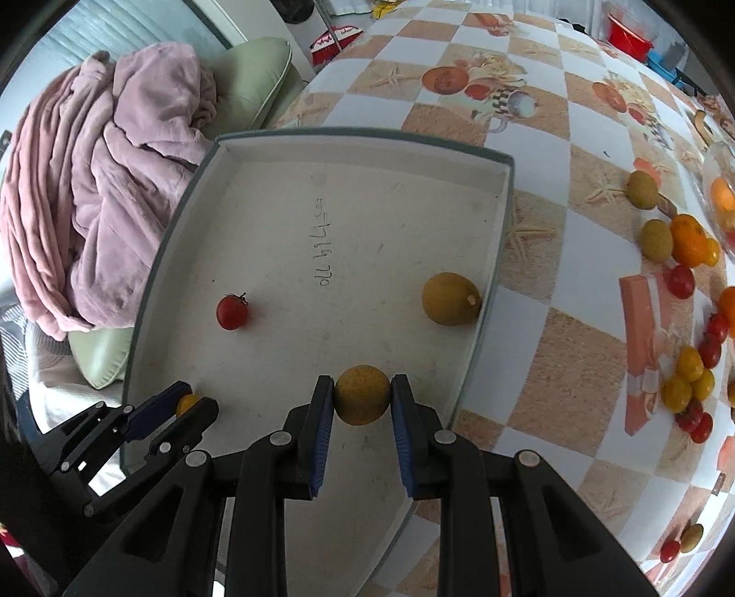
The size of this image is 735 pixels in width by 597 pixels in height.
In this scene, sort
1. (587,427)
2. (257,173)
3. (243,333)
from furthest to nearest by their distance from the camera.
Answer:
(257,173) → (243,333) → (587,427)

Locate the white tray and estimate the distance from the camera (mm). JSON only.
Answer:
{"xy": [487, 193], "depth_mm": 143}

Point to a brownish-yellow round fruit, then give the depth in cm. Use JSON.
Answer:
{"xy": [362, 400], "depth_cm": 10.7}

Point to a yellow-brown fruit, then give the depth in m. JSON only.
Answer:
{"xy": [450, 299], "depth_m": 0.117}

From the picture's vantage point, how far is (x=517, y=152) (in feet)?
0.476

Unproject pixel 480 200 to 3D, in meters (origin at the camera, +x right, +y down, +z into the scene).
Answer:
(0.069, -0.065, 0.143)

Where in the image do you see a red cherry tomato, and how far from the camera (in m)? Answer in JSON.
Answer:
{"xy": [232, 312], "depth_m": 0.152}

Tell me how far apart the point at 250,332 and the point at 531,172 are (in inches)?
8.09

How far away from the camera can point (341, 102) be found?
192 mm

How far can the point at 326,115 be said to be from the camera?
19.2 centimetres

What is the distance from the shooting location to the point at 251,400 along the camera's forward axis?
157mm

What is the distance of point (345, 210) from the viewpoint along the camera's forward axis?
0.162m

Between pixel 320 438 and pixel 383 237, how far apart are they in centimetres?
11.2

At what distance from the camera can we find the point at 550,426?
112 millimetres

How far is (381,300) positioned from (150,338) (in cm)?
17.3

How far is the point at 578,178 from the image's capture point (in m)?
0.129

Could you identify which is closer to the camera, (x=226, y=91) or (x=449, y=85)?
(x=449, y=85)

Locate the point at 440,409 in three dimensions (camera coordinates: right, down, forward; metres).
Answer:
(0.039, 0.048, 0.130)

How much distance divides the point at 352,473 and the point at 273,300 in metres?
0.109

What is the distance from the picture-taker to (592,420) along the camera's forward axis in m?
0.104
